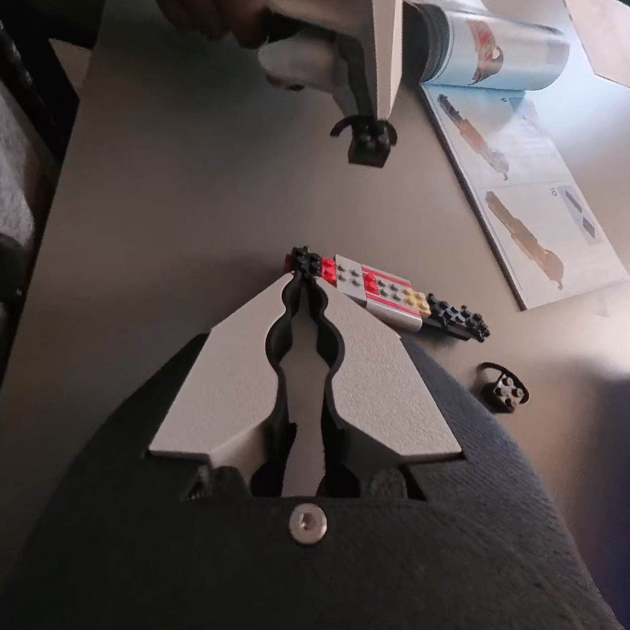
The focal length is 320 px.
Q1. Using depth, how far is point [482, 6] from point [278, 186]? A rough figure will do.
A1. 34 centimetres.

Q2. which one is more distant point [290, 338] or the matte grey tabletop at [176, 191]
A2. The matte grey tabletop at [176, 191].

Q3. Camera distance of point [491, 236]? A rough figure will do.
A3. 23 centimetres.

